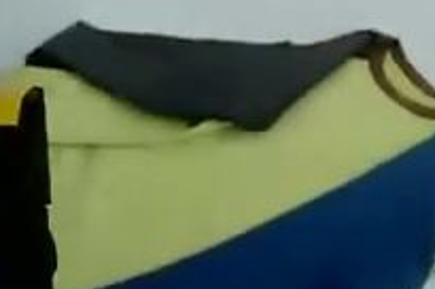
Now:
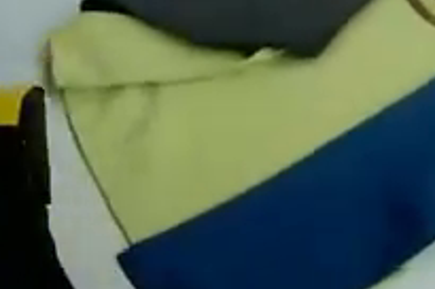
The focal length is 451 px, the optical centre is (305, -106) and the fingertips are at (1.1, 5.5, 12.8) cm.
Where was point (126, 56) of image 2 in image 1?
[66, 115]
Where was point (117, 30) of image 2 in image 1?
[60, 88]
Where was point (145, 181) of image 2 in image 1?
[75, 242]
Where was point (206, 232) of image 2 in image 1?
out of view
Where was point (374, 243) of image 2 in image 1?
out of view
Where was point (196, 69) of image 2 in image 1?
[137, 135]
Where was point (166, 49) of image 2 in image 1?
[108, 112]
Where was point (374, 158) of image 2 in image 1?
[317, 239]
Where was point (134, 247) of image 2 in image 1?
out of view
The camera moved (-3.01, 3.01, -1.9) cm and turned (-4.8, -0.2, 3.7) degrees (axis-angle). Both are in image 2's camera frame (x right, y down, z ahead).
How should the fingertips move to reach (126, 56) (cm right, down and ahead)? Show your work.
In image 1: (66, 115)
Lens distortion: too large to triangulate
Depth by eye ≈ 31.3 cm
Right of the camera ≈ -13.9 cm
Down from the camera ≈ 12.5 cm
From the fingertips = (right, down, depth) - fingertips = (-13.9, 12.5, 31.3) - (1.1, 5.5, 12.8) = (-15.0, 7.0, 18.5) cm
Would the fingertips close on that exact spot? no
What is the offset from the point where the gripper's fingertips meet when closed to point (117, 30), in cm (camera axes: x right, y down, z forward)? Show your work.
In image 1: (60, 88)
Lens distortion: too large to triangulate
Depth by eye ≈ 32.4 cm
Right of the camera ≈ -14.9 cm
Down from the camera ≈ 10.8 cm
From the fingertips = (right, down, depth) - fingertips = (-14.9, 10.8, 32.4) - (1.1, 5.5, 12.8) = (-16.0, 5.3, 19.6) cm
Would the fingertips close on that exact spot? no
